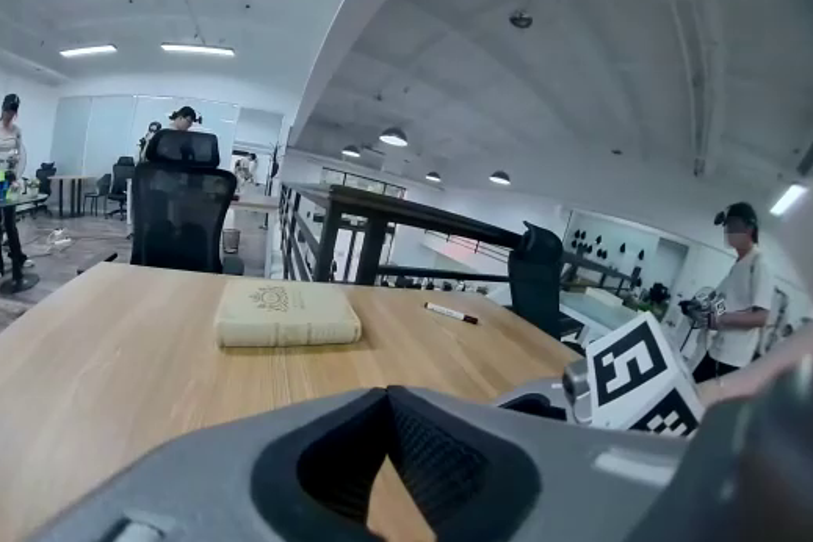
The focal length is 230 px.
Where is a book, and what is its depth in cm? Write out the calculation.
Position in the image: (285, 315)
Edges: (216, 313), (356, 313)
Apparent size = 356 - 216 = 140 px
Physical size: about 22.4 cm
Distance = focal length * physical size / apparent size = 230 * 22.4 / 140 = 36.8 cm
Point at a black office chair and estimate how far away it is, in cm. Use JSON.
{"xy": [182, 205], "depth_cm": 87.3}
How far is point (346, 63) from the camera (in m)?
3.20
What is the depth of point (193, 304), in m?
0.36
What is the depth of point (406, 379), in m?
0.34
